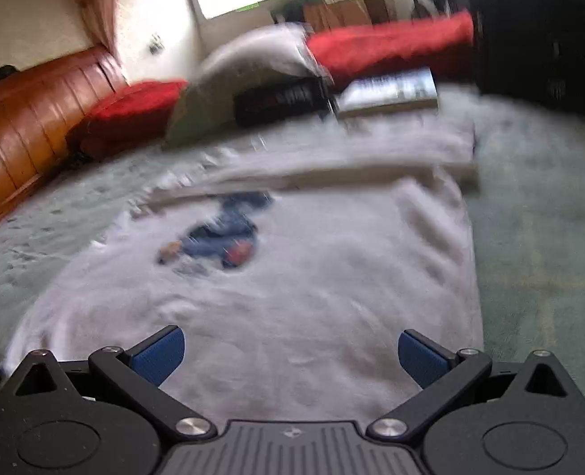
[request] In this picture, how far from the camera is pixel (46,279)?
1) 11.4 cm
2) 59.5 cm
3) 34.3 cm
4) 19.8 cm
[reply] 3) 34.3 cm
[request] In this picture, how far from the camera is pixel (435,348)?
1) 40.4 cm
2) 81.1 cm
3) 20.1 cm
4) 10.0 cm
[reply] 4) 10.0 cm
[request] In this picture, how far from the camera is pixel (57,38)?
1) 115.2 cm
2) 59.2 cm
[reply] 1) 115.2 cm
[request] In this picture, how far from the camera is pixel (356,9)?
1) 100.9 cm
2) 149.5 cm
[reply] 2) 149.5 cm
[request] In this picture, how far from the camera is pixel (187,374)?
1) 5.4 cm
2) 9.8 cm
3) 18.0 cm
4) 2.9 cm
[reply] 3) 18.0 cm
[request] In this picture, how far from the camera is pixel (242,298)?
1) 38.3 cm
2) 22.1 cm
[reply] 2) 22.1 cm
